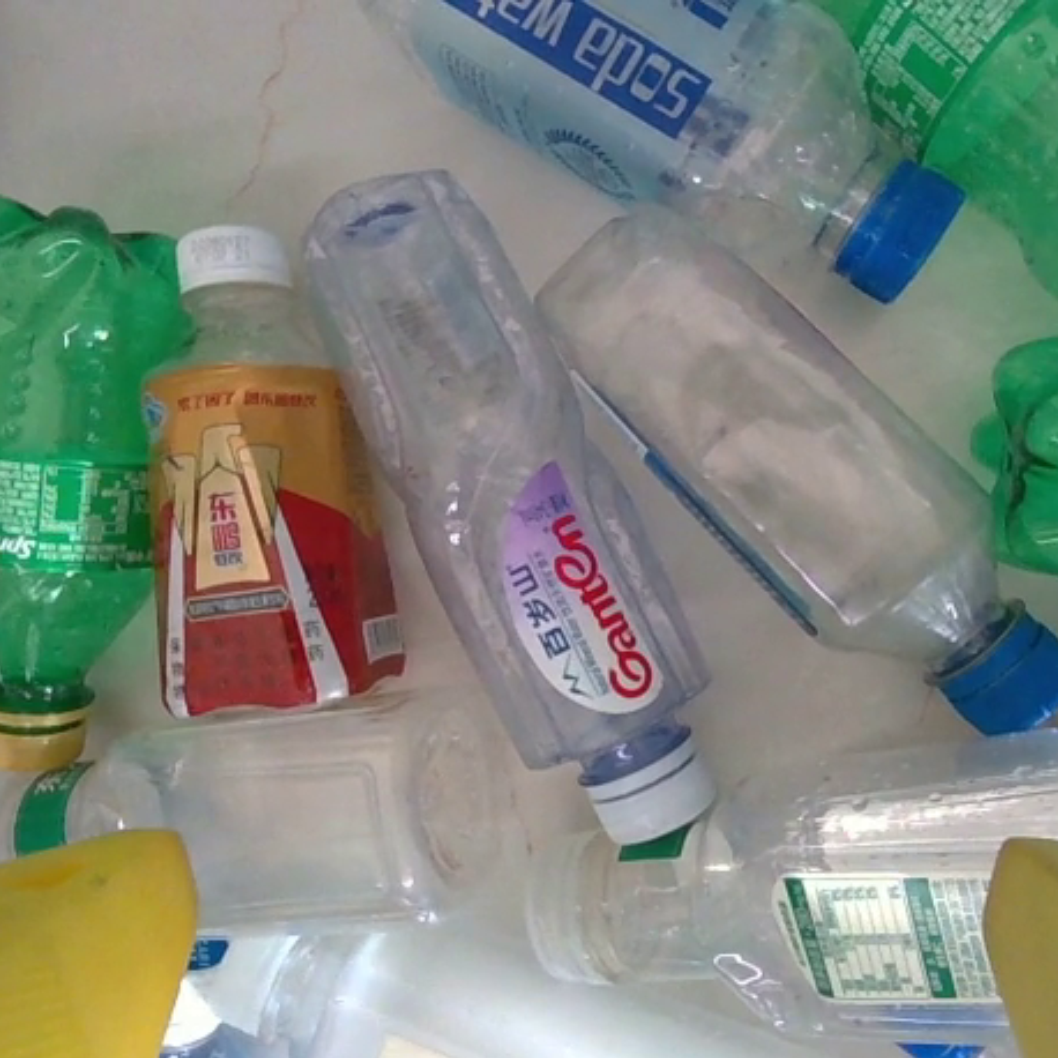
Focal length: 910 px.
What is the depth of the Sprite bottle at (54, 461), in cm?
26.0
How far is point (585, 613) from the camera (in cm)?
22.0
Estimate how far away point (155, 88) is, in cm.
29.0
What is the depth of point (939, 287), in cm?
25.6
